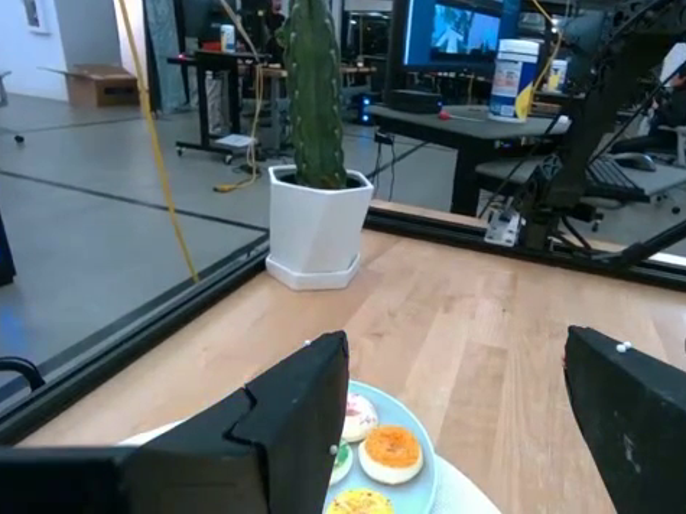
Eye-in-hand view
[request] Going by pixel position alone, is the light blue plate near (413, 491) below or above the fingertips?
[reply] below
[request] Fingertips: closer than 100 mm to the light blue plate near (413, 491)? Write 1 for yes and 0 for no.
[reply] 0
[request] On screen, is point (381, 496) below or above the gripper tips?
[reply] below
